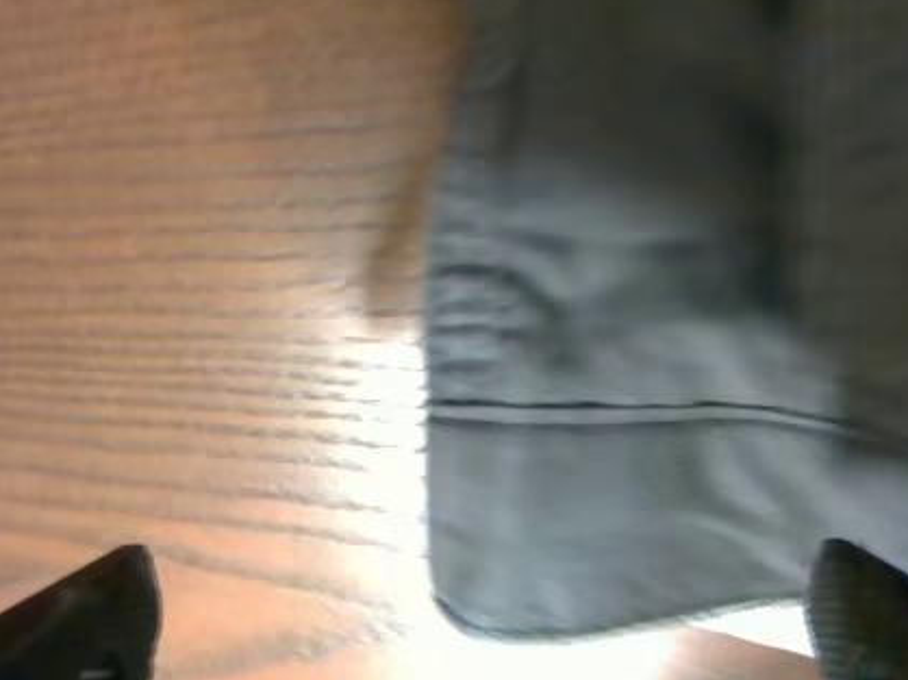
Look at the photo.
Q: gripper to the stitched grey cloth @ (804, 281): go left or go right? Reply in plain English.
A: Right, I think.
Q: camera view, up or down, to get the fingers pointed at the stitched grey cloth @ (804, 281)
Reply in plain English.
A: It has to go up to point at the stitched grey cloth @ (804, 281).
Q: How far forward of the tool tip is the stitched grey cloth @ (804, 281), along the tool axis? A rough figure will do. Reply in plain English.
A: 3 centimeters ahead.
